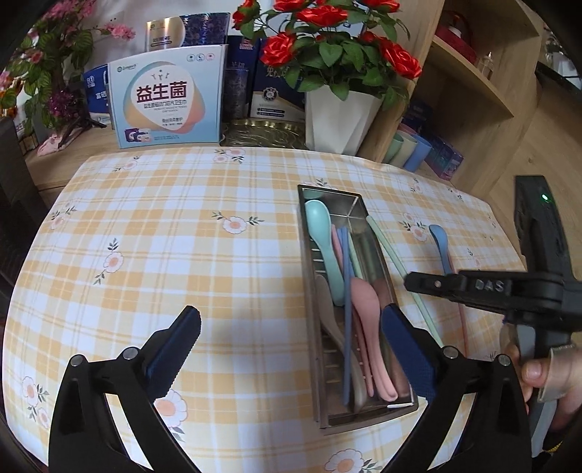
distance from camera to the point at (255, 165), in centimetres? 38.6 cm
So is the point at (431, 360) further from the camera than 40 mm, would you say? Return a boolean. true
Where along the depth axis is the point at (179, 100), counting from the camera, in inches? 14.5 in
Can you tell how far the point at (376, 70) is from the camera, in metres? 0.268 m
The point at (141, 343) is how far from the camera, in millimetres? 167 mm
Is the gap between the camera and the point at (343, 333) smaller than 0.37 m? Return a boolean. true
